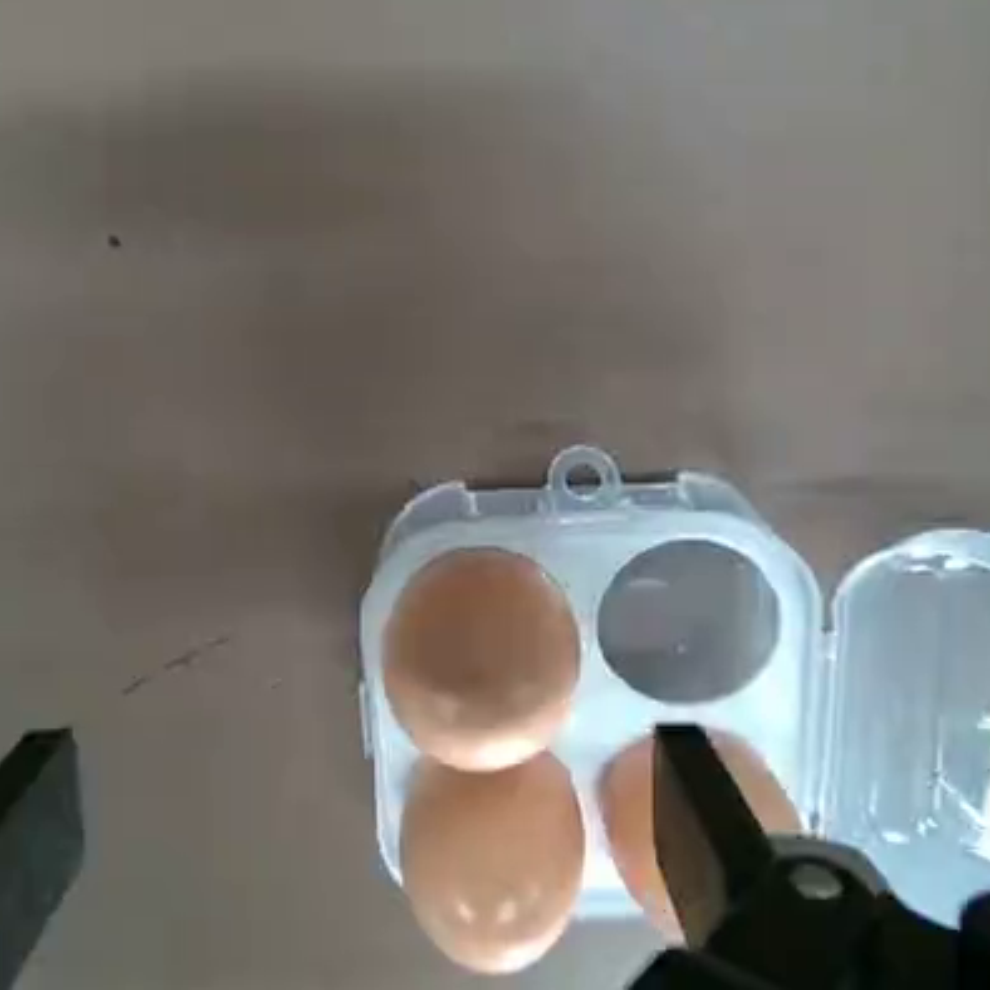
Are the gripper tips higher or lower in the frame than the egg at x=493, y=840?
The gripper tips are higher in the frame.
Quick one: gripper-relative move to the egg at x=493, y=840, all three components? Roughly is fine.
The move that takes the tool tip to the egg at x=493, y=840, in its own frame, is 23 mm to the right, 52 mm down and 54 mm forward.
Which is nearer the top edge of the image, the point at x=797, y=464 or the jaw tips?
The point at x=797, y=464 is nearer the top of the image than the jaw tips.
